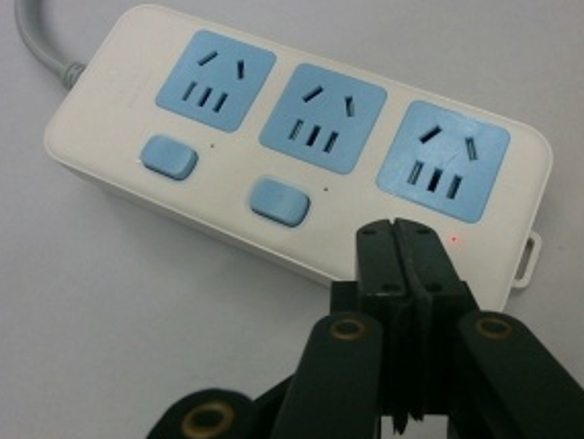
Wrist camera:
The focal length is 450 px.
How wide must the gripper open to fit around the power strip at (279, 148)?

I'd estimate 7.2 cm.

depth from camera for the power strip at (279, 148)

It's about 14.6 cm away.

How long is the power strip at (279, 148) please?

Around 16.5 cm long.

